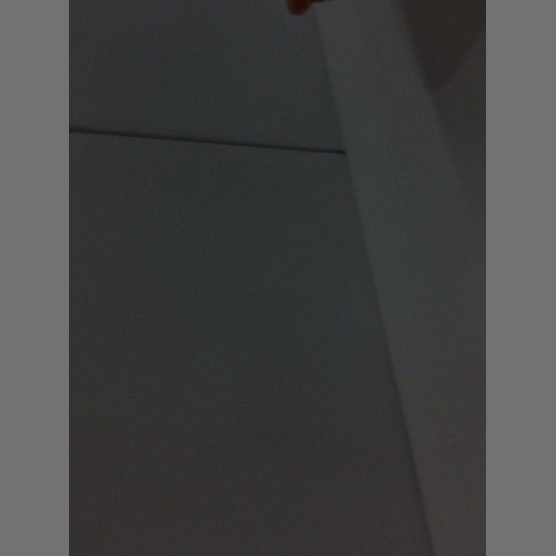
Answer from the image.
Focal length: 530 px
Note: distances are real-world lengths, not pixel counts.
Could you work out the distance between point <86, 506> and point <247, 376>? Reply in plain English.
Estimated: 111 millimeters.

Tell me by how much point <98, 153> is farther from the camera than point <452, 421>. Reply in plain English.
My estimate is 70 millimeters.

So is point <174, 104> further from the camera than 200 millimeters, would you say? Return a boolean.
true

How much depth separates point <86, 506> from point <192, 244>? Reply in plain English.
80 millimeters.

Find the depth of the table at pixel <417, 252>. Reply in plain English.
Approximately 334 millimeters.

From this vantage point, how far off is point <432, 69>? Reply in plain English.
Somewhere near 320 millimeters.

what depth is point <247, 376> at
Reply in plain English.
Looks like 329 millimeters.

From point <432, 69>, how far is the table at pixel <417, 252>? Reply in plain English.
Roughly 110 millimeters.

